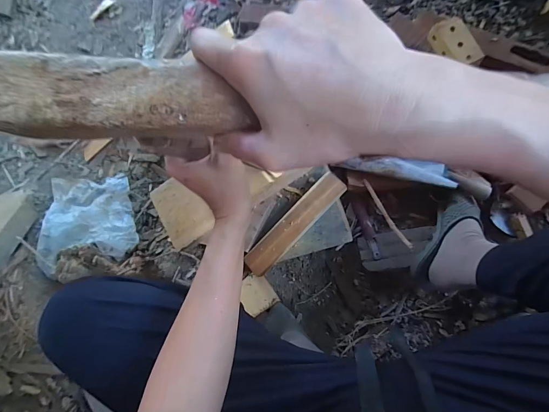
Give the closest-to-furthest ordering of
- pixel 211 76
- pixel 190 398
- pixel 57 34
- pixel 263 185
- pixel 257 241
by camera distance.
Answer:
pixel 211 76 → pixel 190 398 → pixel 263 185 → pixel 257 241 → pixel 57 34

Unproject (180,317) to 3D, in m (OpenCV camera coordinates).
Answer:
(-0.093, 0.113, 0.321)

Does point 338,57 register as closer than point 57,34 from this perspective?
Yes

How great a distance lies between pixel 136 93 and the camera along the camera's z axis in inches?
7.91

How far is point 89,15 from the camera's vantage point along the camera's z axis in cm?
91.3

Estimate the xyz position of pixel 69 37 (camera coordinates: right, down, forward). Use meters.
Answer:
(-0.560, -0.462, 0.911)

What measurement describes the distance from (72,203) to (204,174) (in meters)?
0.611

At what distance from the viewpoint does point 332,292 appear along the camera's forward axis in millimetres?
635

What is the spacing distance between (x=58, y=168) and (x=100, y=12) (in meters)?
0.452

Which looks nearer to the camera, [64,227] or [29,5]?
[64,227]

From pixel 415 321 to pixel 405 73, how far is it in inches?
23.49

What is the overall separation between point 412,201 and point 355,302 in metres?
0.239

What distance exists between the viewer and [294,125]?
16.6cm

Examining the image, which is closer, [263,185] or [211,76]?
[211,76]

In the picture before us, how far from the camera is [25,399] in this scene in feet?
2.358

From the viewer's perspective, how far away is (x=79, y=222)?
0.717 m

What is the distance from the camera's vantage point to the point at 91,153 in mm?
821

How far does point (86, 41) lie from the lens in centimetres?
89.9

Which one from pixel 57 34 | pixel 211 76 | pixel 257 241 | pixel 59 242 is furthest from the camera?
pixel 57 34

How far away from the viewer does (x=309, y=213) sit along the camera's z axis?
528mm

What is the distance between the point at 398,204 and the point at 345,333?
0.288 meters

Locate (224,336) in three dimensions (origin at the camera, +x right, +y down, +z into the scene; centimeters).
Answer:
(-4.9, 13.0, 31.3)

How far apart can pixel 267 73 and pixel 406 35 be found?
0.635 metres
